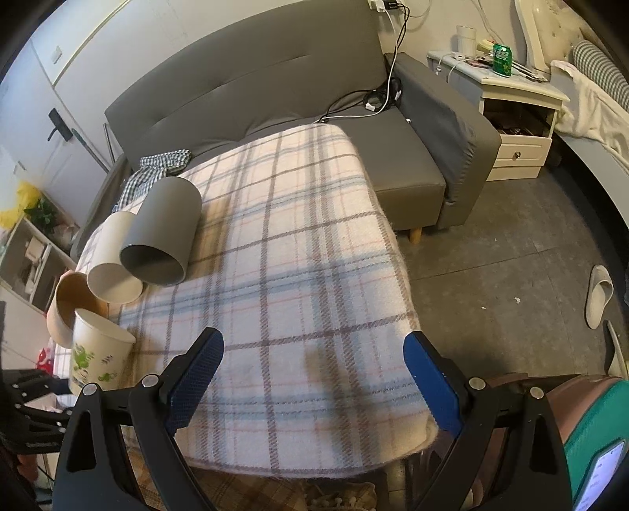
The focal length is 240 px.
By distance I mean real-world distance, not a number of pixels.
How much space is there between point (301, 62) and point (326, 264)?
0.77m

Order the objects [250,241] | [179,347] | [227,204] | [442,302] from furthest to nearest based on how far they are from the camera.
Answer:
[442,302] → [227,204] → [250,241] → [179,347]

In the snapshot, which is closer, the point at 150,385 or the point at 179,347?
the point at 150,385

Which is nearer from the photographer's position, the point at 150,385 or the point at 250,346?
the point at 150,385

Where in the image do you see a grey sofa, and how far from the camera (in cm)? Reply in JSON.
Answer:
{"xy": [275, 98], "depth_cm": 67.7}

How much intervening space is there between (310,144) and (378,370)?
259 mm

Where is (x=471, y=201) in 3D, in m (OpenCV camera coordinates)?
(0.379, -0.152, 0.480)

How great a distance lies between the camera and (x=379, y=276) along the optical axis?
6.43 inches

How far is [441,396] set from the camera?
0.222ft

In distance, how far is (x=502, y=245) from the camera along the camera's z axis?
614 millimetres

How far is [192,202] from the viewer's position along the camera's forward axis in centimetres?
22.0

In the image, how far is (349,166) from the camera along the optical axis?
233 millimetres

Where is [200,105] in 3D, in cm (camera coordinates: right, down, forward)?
(-41.3, -57.6, 67.2)

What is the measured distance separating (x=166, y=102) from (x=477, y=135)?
3.259 feet

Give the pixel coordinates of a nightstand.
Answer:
(514,118)

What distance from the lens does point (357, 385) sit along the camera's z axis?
0.427 ft

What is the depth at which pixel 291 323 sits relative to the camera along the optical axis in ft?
0.53

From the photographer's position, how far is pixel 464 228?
68.3 centimetres
